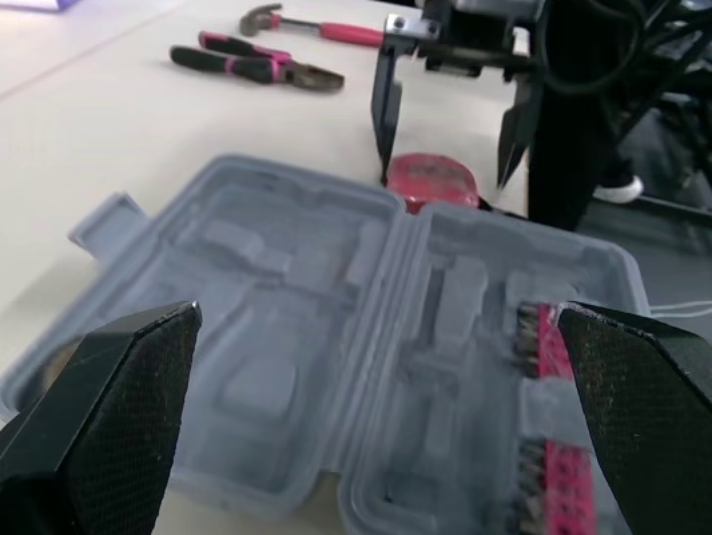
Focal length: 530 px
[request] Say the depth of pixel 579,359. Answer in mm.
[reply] 97 mm
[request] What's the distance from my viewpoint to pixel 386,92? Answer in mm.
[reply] 336 mm
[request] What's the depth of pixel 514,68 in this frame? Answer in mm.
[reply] 322 mm
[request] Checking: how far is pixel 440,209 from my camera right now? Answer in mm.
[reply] 314 mm
